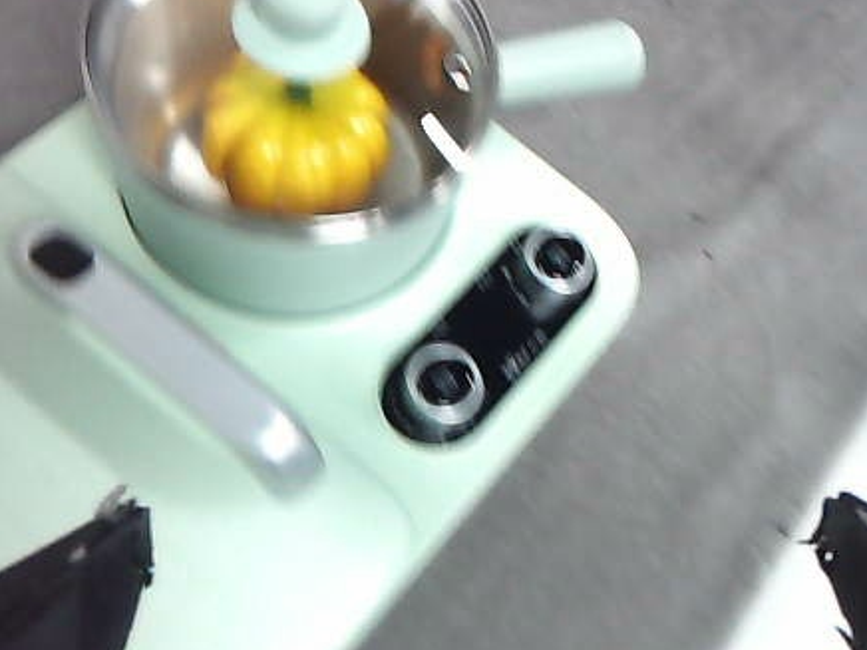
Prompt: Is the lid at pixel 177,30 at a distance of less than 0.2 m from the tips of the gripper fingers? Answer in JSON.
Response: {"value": false}

